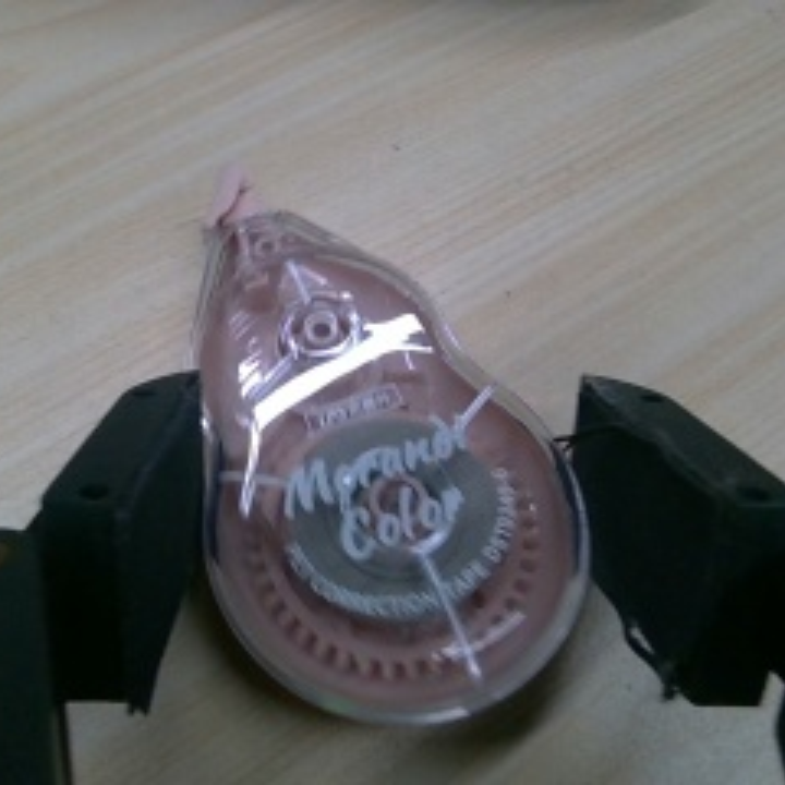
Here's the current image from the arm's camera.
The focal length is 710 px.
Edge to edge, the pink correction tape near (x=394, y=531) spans 4.3 centimeters.
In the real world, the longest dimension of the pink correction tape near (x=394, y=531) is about 6.4 centimeters.
